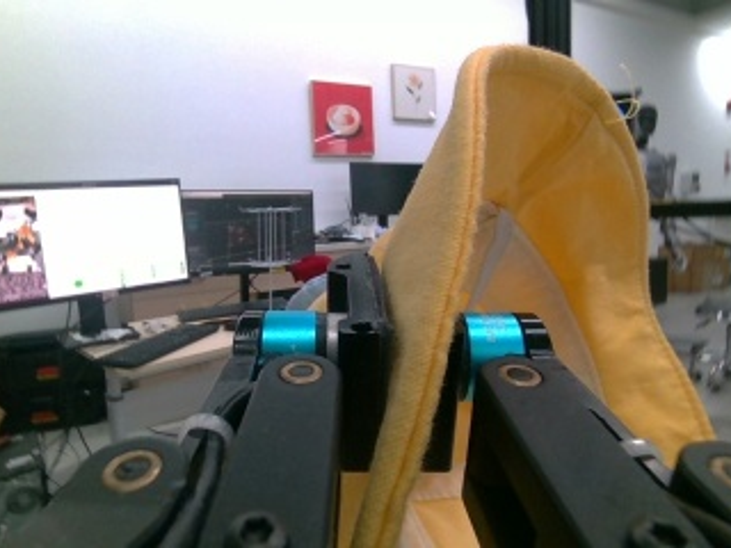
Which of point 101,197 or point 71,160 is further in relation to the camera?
point 71,160

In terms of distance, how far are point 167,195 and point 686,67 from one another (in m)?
5.654

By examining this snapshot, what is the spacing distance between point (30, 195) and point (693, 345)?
371.5 centimetres

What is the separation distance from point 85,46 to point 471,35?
299.3 centimetres

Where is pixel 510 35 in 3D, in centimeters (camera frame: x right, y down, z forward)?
(126.8, -210.3, 444.3)

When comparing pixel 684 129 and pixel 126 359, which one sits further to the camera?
pixel 684 129

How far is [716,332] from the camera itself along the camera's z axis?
358.9 centimetres

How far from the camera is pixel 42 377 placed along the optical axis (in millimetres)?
2302

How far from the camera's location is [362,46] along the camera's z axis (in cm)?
364.4

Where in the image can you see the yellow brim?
[426,343]

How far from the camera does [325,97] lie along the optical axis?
3514mm

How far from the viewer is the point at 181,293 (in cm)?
237.5

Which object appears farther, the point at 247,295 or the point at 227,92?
the point at 227,92

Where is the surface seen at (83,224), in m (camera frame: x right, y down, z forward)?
(-0.879, -0.153, 1.482)

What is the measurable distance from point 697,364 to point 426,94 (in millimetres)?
2652

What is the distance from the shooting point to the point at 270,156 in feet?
10.824

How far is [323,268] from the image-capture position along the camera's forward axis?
1.771 metres

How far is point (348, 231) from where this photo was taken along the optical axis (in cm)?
328.3
